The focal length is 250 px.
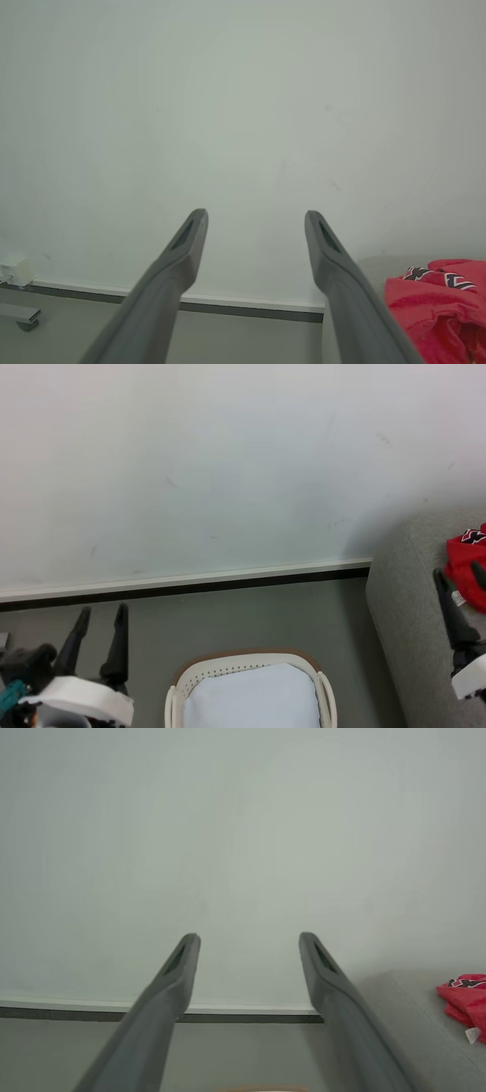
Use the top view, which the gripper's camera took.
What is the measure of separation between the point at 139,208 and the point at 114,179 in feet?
0.308

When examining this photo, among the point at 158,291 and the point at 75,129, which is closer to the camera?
the point at 158,291

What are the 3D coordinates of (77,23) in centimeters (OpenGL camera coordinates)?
(-34.3, 32.8, -54.1)

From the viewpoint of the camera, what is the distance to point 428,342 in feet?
0.752

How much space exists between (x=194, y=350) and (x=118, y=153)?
56.0 cm

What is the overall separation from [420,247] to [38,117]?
38.79 inches

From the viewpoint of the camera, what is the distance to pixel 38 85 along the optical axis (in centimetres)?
61.2

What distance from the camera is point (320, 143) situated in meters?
0.510

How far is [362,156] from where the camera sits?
1.638 ft

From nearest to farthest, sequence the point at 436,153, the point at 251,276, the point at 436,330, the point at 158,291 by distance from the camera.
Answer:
the point at 158,291
the point at 436,330
the point at 436,153
the point at 251,276

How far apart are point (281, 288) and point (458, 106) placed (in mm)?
581

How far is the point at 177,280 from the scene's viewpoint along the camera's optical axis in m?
0.077

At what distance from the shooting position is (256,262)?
654 mm

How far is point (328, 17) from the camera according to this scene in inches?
17.16

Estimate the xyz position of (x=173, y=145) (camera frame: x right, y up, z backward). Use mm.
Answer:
(-160, 85, -586)

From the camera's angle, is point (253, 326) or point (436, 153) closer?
point (436, 153)

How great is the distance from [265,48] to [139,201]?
1.557 feet

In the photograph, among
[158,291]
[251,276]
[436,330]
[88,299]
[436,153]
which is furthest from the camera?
[88,299]

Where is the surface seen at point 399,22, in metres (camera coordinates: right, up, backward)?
(0.265, 0.273, -0.412)

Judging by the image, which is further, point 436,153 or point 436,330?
point 436,153

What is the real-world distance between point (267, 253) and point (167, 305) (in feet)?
1.946

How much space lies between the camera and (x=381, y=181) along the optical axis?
506 millimetres

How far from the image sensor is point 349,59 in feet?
1.472
